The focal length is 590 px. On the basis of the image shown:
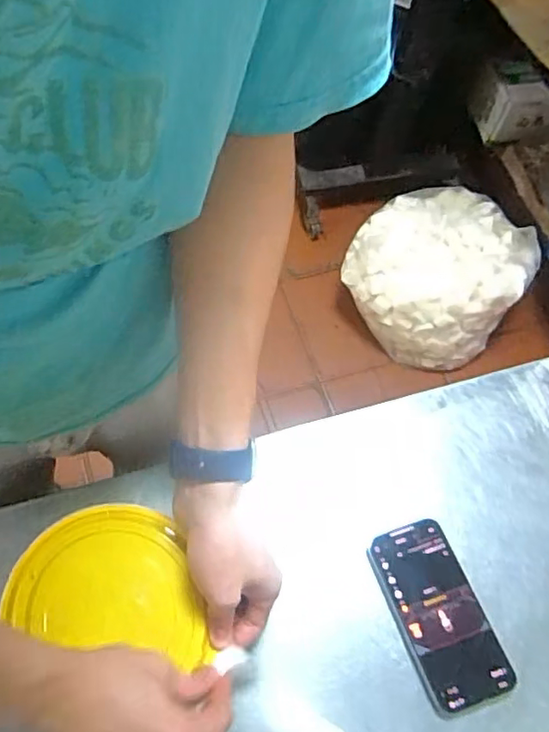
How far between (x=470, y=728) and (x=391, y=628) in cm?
9.1

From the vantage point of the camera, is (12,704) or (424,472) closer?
(12,704)

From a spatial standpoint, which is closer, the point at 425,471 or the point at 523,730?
the point at 523,730

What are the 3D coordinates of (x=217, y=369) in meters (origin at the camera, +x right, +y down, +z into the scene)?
(-0.040, 0.003, 0.388)

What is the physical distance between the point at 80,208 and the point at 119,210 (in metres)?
0.025

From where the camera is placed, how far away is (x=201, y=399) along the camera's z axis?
39.1cm

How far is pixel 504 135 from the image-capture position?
1690 millimetres

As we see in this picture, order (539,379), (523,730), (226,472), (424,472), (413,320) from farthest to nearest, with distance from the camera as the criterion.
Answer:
(413,320) > (539,379) > (424,472) > (523,730) > (226,472)

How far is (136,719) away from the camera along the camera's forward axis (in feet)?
1.066

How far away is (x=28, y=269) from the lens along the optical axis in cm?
28.8

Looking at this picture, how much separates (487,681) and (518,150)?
150.2 cm

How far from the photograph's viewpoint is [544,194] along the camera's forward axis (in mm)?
1581

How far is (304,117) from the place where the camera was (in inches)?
13.81

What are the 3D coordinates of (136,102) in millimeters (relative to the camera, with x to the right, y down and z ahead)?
(-59, -109, 242)

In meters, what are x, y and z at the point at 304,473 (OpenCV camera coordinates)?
(0.025, 0.103, 0.558)

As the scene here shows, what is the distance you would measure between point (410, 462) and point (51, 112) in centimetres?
44.9

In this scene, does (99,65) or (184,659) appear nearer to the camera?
(99,65)

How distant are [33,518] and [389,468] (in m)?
0.339

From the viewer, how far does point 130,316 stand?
1.322ft

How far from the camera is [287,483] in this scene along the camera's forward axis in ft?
1.816

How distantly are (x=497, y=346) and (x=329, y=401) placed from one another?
1.463 ft

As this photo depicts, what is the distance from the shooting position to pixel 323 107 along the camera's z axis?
1.144 feet

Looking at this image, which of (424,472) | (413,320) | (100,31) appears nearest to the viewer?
(100,31)
